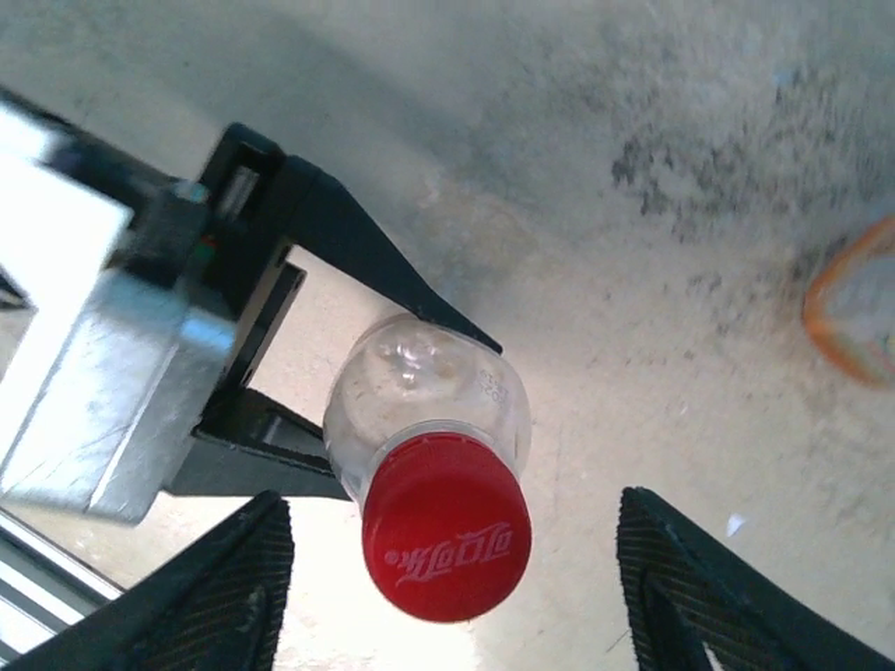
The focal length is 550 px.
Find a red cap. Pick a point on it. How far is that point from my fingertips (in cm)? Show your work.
Where the fingertips would meet: pixel (456, 519), depth ≈ 9.6 cm
Red cap: pixel (445, 513), depth ≈ 9.6 cm
Forward = object depth - fingertip depth = 9.6 - 9.6 = 0.0 cm
Right of the fingertips ≈ -0.2 cm
Down from the fingertips ≈ -0.1 cm
Straight-line distance = √(forward² + right² + down²) = √(0.0² + (-0.2)² + (-0.1)²) = 0.2 cm
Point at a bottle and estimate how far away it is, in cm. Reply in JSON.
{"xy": [409, 369], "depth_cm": 15.9}
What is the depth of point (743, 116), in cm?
34.7
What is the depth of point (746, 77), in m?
0.35
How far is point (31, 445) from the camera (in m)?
0.09
